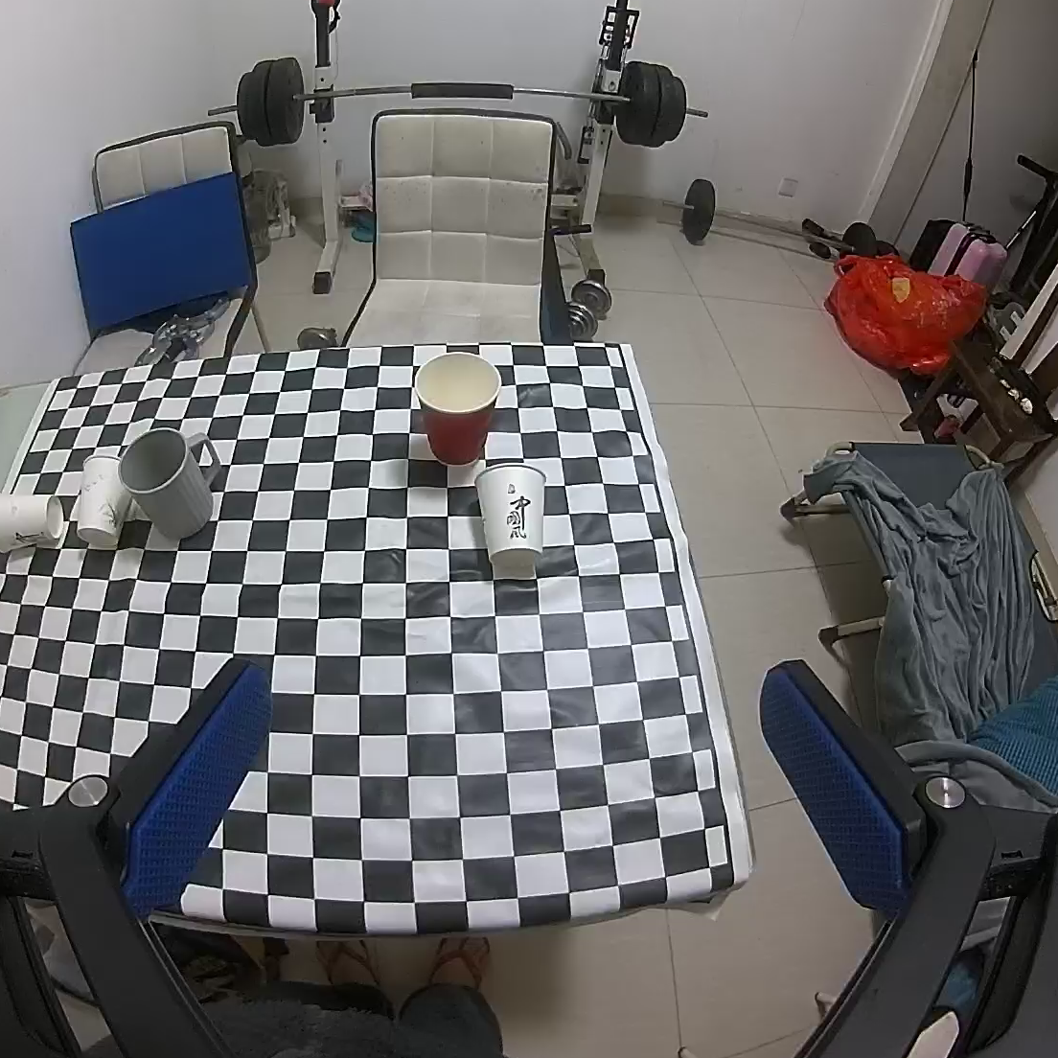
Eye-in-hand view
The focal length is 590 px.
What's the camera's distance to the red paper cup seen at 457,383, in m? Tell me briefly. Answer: The camera sees the red paper cup seen at 457,383 at a depth of 0.624 m.
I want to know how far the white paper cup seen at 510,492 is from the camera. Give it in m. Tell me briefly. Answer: From the lens, the white paper cup seen at 510,492 is about 0.606 m away.
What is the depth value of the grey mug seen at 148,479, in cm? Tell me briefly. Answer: Looking through the camera, the grey mug seen at 148,479 is about 57.7 cm away.
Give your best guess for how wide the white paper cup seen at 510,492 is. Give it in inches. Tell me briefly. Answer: The white paper cup seen at 510,492 measures 2.4 in across.
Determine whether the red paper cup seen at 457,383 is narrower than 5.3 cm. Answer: No
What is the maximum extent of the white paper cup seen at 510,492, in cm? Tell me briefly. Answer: End to end, the white paper cup seen at 510,492 spans about 12.0 cm.
